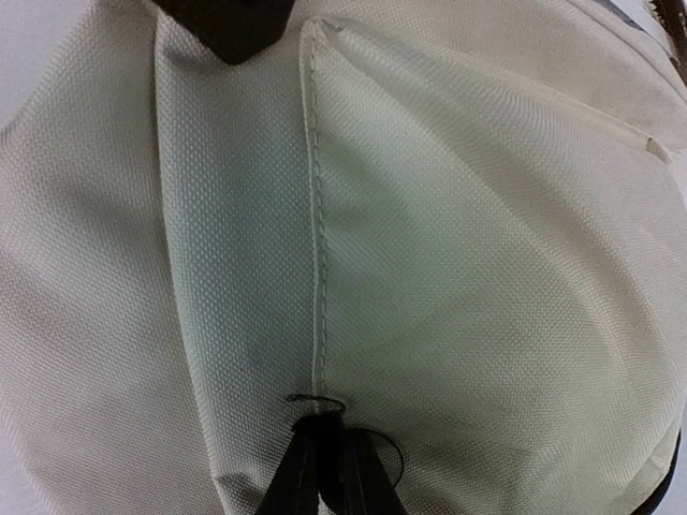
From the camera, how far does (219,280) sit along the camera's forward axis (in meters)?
0.077

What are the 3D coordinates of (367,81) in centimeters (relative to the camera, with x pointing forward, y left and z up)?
(8.2, -0.8, 4.3)

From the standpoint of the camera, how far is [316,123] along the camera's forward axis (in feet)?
0.264

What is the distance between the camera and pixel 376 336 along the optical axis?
0.089m

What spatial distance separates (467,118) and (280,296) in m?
0.066

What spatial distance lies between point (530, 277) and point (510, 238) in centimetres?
1.2

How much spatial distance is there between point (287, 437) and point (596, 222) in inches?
4.42

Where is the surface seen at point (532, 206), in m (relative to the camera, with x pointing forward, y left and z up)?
(0.096, -0.057, 0.015)

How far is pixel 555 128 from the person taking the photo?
10.0cm

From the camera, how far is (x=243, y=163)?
7.5 centimetres

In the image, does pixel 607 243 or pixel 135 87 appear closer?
pixel 135 87

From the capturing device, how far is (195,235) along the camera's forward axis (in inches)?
2.88

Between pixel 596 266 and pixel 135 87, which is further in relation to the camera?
pixel 596 266

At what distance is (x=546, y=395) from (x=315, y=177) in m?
0.092

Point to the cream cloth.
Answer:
[451, 268]

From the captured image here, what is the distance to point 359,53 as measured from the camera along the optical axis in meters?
0.081

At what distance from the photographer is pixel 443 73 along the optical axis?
0.279 feet

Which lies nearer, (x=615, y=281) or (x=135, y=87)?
(x=135, y=87)
